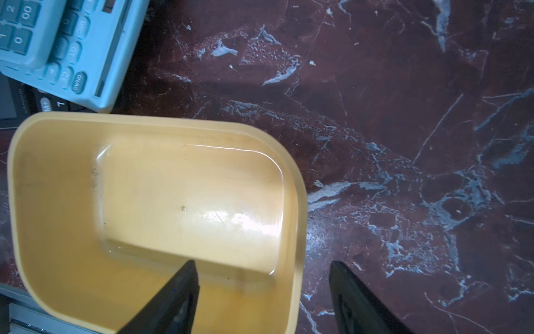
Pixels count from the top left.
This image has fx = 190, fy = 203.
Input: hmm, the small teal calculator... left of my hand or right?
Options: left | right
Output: left
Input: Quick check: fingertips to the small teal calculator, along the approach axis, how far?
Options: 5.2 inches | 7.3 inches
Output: 5.2 inches
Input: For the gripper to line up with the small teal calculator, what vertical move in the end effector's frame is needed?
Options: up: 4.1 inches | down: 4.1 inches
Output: up: 4.1 inches
